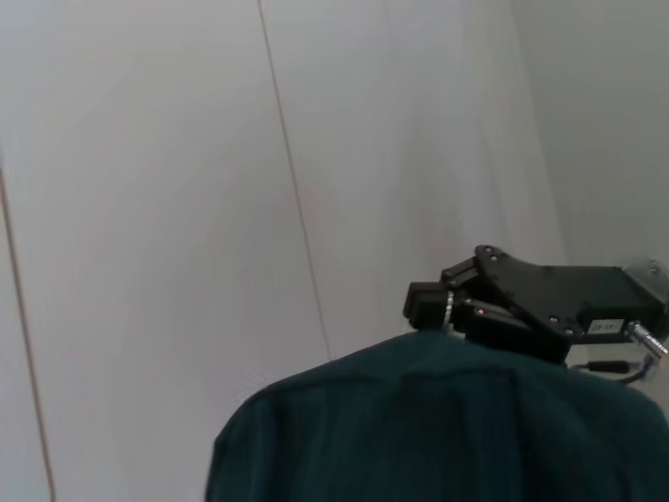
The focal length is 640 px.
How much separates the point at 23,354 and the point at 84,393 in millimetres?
60

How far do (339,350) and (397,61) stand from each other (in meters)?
0.555

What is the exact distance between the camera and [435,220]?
1.108 metres

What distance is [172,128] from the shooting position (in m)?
0.658

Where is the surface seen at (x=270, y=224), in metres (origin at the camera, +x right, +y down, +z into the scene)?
(-0.068, -0.035, 0.751)

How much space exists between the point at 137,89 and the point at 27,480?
36.6cm

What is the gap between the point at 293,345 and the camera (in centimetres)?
74.3

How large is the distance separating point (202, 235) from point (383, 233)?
36.7cm

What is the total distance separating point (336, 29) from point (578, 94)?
38.53 inches

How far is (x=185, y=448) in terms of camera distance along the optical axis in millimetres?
594

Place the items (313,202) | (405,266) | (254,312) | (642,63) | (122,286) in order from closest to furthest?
(122,286) → (254,312) → (313,202) → (405,266) → (642,63)

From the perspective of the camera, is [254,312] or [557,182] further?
[557,182]

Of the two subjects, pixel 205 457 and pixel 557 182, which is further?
pixel 557 182

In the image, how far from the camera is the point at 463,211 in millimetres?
1210

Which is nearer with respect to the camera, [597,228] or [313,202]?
[313,202]

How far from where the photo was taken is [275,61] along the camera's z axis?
822mm

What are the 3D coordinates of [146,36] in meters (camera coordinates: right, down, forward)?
(-0.184, -0.222, 0.655)

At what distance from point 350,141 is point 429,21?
18.25 inches

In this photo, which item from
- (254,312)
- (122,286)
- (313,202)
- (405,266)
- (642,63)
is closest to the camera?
(122,286)

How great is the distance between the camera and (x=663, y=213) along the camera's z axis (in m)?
1.582

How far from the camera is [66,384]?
20.18 inches

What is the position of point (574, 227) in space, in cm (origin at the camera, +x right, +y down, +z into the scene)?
(66.0, -7.1, 171.6)

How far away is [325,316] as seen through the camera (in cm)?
80.4
